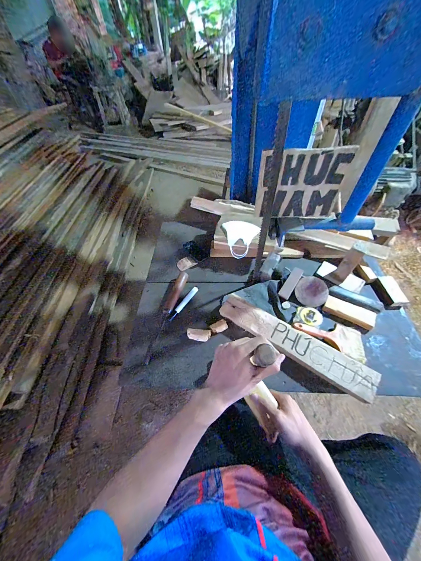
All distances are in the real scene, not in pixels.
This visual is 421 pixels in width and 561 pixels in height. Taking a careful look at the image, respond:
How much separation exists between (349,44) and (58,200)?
1532mm

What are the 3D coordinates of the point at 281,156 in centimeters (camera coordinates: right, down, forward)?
(14.0, -24.3, 41.9)

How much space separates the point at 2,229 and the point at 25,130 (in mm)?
933

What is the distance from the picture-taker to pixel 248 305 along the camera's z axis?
0.60m

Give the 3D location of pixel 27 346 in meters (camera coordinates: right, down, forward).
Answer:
(-0.874, 0.315, 1.018)

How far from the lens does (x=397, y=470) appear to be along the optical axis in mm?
542

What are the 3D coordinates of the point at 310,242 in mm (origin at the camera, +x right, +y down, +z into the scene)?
(357, -134, 758)

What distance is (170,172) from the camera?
2282 mm

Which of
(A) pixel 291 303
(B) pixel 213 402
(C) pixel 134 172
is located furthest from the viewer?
(C) pixel 134 172

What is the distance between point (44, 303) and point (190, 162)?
6.945 feet

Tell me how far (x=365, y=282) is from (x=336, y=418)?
2.691 ft

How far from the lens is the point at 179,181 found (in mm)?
2241

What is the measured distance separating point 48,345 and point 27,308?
20.9 cm

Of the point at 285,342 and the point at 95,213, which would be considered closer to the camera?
the point at 285,342

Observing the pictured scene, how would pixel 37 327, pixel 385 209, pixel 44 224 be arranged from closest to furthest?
pixel 37 327 < pixel 44 224 < pixel 385 209

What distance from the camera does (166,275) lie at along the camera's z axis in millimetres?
715

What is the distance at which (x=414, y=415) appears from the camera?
3.508ft

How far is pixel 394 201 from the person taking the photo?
132.2 cm

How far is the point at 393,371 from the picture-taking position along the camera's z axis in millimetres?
517

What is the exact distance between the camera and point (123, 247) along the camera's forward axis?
5.281 ft

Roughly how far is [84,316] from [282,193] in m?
1.26

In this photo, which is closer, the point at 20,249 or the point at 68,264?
the point at 20,249

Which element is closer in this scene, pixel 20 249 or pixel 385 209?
pixel 20 249
